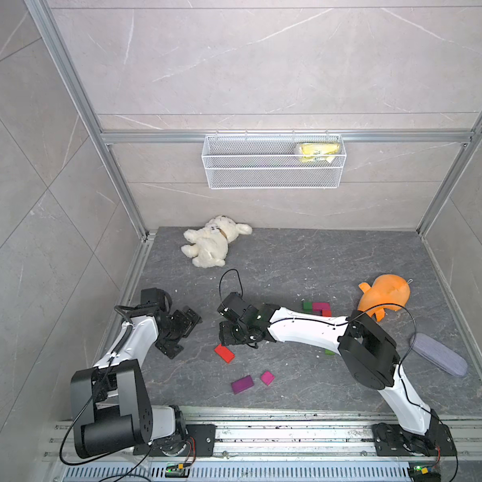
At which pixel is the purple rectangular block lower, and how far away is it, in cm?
(242, 384), 84.3 cm
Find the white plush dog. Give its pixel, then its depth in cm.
(207, 246), 104.6 cm
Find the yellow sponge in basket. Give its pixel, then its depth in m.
(313, 152), 0.864 m
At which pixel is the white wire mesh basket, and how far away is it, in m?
(258, 165), 0.902 m
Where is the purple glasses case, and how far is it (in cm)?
(430, 348), 87.6 cm
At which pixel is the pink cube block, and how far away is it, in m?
(267, 377), 0.847 m
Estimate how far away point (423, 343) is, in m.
0.887
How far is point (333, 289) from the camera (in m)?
1.053
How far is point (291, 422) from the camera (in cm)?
78.9
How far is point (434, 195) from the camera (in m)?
1.137
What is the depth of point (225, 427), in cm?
78.3
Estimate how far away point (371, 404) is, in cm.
80.9
